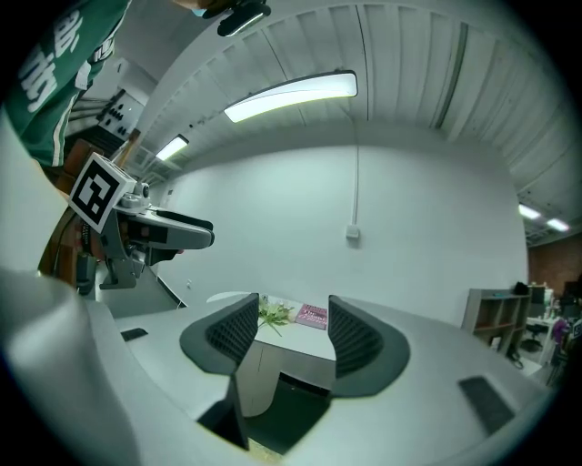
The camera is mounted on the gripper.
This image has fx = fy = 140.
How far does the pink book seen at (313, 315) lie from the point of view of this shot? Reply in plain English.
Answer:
In camera coordinates, the pink book seen at (313, 315) has a depth of 0.744 metres.
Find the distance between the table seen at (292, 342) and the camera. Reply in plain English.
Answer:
The camera sees the table seen at (292, 342) at a depth of 0.503 metres.
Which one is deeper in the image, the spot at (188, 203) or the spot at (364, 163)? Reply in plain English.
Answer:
In terms of distance to the camera, between the spot at (364, 163) and the spot at (188, 203) the larger belongs to the spot at (188, 203).
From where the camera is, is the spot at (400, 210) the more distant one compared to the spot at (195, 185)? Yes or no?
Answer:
no
